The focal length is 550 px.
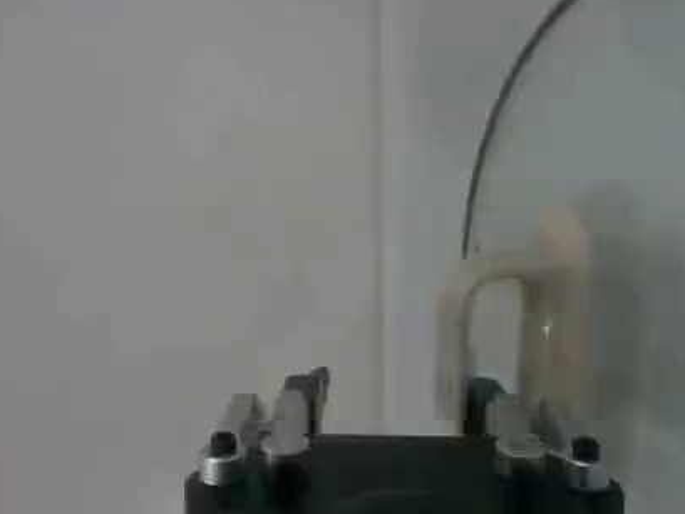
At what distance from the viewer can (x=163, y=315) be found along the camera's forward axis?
1.841ft

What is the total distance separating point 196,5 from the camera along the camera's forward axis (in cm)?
52.1

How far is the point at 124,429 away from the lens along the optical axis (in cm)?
57.2

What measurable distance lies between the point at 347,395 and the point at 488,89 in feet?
1.288

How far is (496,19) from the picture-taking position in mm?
293

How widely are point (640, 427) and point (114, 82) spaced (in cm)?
50.6

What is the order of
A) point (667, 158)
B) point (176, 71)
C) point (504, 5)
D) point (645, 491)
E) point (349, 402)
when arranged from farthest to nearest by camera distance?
point (349, 402) > point (176, 71) > point (504, 5) > point (645, 491) > point (667, 158)

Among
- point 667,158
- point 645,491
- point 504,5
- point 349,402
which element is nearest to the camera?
point 667,158

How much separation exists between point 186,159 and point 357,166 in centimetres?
17.0

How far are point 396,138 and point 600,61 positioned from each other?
12.14 inches

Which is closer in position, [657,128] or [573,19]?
[657,128]

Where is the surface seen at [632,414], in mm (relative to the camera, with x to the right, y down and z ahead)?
(115, 62, 214)

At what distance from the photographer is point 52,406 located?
0.557m

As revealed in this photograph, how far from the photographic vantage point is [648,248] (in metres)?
0.197

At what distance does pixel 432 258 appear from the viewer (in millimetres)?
440

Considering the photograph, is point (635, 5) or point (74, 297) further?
point (74, 297)

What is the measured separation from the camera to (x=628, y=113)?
19.9 centimetres

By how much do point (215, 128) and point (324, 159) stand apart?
11.1 centimetres

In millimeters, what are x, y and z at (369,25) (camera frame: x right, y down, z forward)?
(27, -233, 551)

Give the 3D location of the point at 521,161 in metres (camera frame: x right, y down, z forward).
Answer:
(0.093, -0.049, 0.281)

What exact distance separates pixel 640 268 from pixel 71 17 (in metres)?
0.519

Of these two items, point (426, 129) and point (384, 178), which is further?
point (384, 178)

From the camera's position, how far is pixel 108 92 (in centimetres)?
52.0
